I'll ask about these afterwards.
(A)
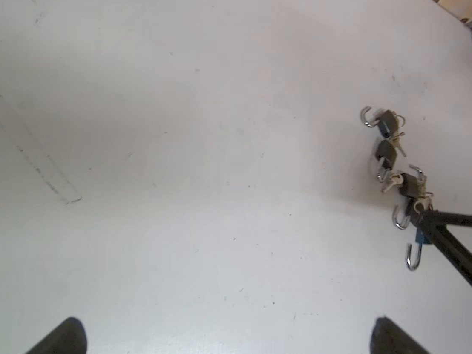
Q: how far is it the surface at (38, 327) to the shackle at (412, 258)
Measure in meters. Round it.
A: Looks like 0.45 meters.
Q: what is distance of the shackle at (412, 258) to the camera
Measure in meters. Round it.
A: Depth: 0.42 meters.
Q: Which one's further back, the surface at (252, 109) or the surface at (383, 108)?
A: It would be the surface at (383, 108).
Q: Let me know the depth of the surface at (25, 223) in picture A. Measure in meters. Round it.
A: It's about 0.20 meters away.
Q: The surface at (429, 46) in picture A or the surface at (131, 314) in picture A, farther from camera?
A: The surface at (429, 46) in picture A is deeper.
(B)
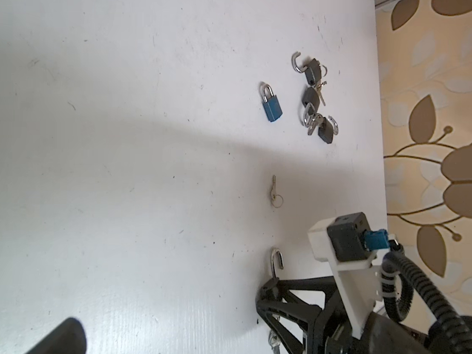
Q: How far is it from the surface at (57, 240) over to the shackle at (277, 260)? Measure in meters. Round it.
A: About 0.25 meters apart.
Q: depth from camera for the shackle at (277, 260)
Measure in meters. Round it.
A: The camera is 0.35 meters from the shackle at (277, 260).
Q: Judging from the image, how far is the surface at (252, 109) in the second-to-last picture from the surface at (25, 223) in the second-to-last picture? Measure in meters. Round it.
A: It comes to 0.23 meters.
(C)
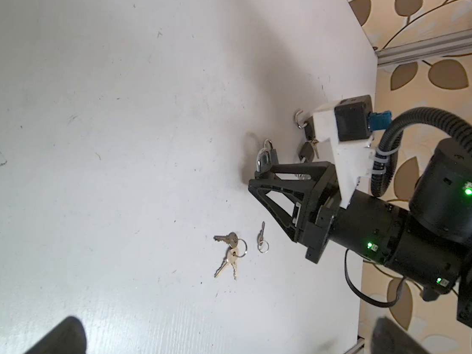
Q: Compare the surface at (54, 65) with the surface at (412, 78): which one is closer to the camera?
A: The surface at (54, 65) is nearer the lens.
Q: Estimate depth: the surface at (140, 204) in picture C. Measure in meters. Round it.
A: Close to 0.25 meters.
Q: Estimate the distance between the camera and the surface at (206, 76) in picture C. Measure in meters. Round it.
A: Roughly 0.30 meters.
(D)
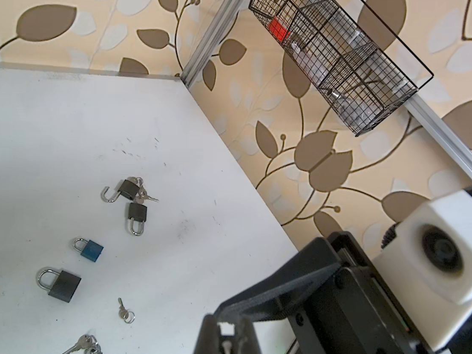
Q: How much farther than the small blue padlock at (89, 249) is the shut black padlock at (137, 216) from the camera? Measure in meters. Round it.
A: Looks like 0.08 meters.
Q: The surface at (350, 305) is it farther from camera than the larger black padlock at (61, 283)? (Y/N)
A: N
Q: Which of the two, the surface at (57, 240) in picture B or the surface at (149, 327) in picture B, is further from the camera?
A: The surface at (149, 327) in picture B is farther.
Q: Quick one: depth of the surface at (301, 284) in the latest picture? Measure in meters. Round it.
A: 0.17 meters, roughly.
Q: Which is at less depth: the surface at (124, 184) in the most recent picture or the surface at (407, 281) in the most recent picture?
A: the surface at (407, 281) in the most recent picture
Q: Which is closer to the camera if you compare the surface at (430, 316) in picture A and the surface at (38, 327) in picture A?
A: Closer: the surface at (38, 327) in picture A
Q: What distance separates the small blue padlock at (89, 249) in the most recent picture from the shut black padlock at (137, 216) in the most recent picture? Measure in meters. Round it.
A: 0.10 meters
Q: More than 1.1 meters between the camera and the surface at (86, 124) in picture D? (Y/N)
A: N
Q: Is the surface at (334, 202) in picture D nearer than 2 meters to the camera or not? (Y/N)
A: Y
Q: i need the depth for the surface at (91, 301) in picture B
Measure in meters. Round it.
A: Estimated at 0.19 meters.
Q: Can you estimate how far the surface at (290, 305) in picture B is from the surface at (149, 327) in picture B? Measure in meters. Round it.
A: Roughly 0.14 meters.
